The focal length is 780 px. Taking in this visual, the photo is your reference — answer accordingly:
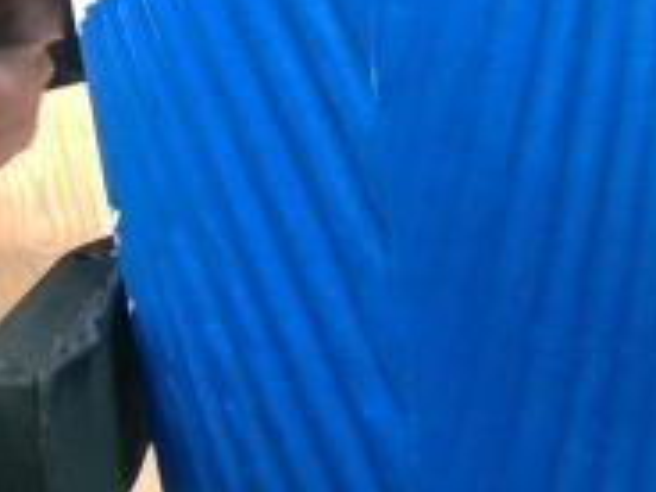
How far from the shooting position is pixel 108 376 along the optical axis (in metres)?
0.08

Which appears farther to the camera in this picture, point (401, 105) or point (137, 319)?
point (137, 319)

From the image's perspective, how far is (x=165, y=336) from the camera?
0.07 m

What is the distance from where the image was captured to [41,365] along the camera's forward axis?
6.5 cm

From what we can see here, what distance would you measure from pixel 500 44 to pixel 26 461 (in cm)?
5.0

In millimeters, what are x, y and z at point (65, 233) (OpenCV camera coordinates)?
(-112, -5, 334)

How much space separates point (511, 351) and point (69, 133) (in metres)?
0.39

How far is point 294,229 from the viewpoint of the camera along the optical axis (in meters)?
0.06

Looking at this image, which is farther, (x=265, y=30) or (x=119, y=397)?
(x=119, y=397)

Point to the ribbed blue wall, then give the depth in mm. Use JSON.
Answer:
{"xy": [433, 219], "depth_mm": 54}

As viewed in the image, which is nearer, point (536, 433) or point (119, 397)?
point (536, 433)

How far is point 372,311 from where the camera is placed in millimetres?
55

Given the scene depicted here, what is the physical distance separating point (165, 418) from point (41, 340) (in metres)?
0.01

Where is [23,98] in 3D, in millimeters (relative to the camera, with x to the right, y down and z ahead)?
(-74, -36, 190)

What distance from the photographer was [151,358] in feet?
0.24

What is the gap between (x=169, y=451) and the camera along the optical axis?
72mm

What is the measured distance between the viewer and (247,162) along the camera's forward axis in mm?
57
